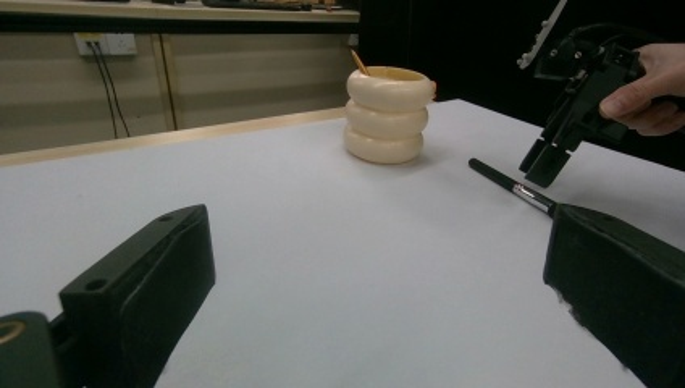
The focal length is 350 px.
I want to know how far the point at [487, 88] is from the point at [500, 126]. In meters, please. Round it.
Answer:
~0.68 m
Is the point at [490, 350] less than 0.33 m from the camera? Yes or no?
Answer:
yes
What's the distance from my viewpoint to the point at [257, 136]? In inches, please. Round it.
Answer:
~19 in
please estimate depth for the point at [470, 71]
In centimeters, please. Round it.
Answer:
~124 cm
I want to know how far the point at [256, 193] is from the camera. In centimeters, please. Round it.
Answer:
~35 cm
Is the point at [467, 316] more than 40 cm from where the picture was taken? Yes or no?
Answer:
no
